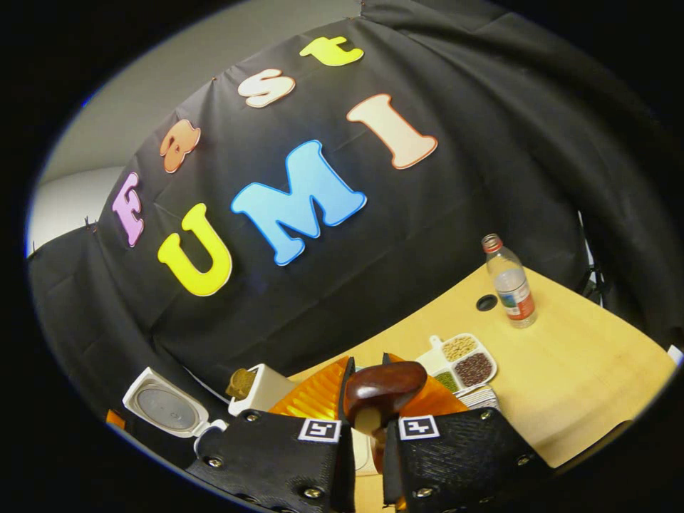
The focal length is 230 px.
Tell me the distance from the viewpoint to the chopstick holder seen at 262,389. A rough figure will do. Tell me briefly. Estimated at 470 millimetres.
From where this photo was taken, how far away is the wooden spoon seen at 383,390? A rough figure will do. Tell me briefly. Its depth is about 65 millimetres.
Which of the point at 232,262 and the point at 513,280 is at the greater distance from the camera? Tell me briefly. The point at 232,262 is the more distant one.
